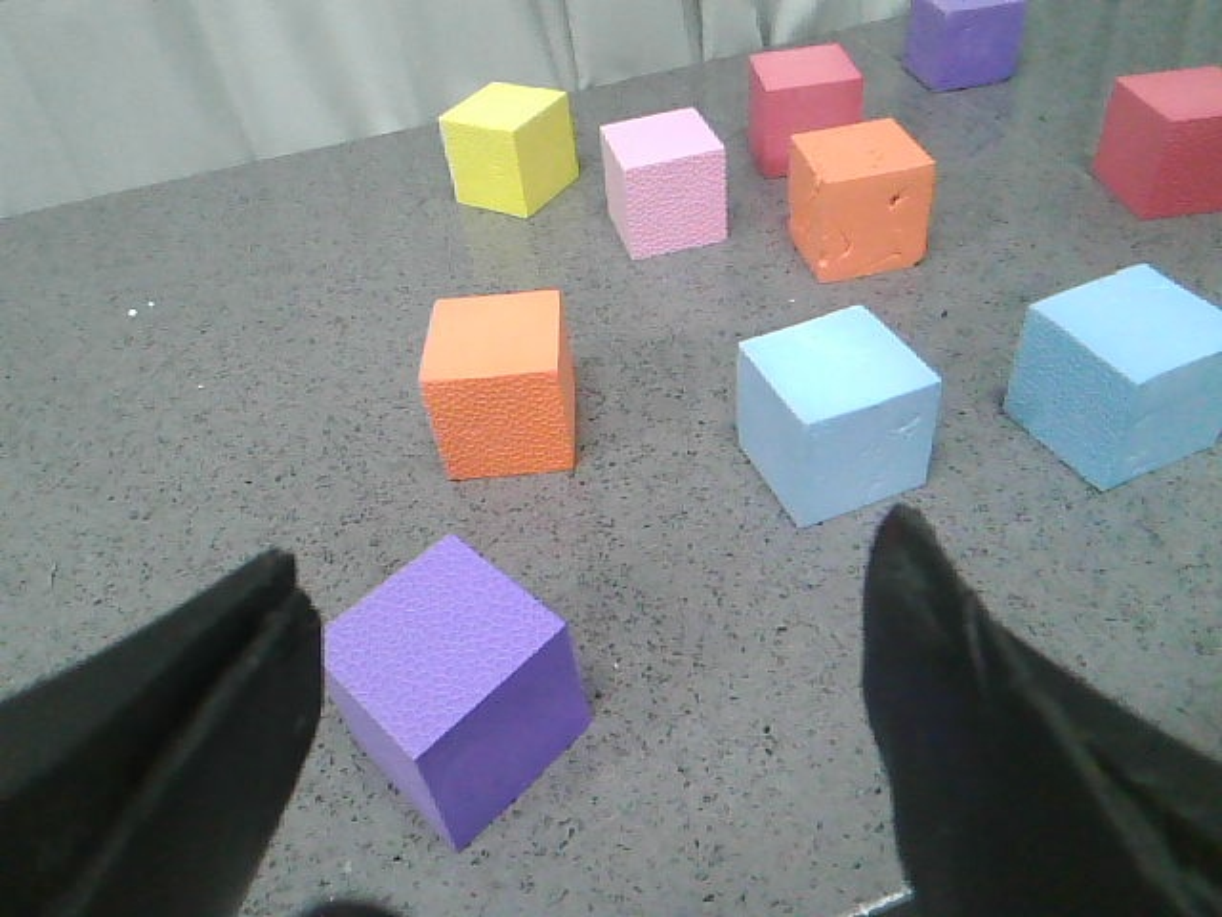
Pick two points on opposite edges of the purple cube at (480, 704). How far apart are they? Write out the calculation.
Real size ~ 8.2 cm
Endpoints: (374, 591), (542, 770)
Size in the image = sqrt((542 - 374)**2 + (770 - 591)**2) = 245 px
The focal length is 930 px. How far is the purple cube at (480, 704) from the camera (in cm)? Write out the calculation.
Depth = focal length * real size / size in the image = 930 * 8.2 / 245 = 31.1 cm
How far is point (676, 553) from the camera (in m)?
0.386
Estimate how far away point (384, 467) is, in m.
0.442
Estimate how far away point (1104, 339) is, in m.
0.369
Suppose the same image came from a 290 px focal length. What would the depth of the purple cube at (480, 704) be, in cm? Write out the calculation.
Depth = focal length * real size / size in the image = 290 * 8.2 / 245 = 9.7 cm
